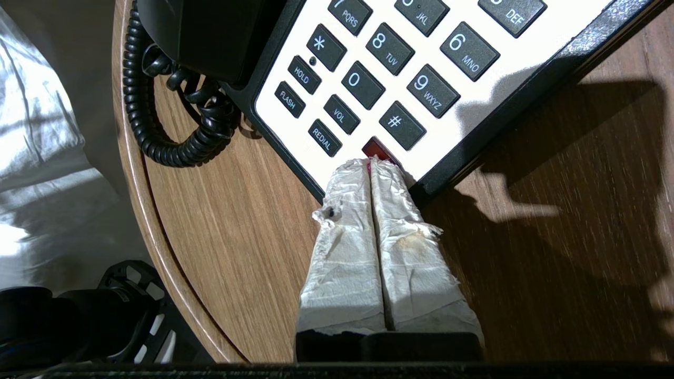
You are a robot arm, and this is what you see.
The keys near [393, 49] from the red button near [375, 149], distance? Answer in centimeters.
approx. 3.4 cm

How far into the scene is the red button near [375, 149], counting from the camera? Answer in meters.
approx. 0.125 m

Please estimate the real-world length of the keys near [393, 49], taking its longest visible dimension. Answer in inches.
approx. 0.6 in

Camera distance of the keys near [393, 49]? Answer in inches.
approx. 4.3 in

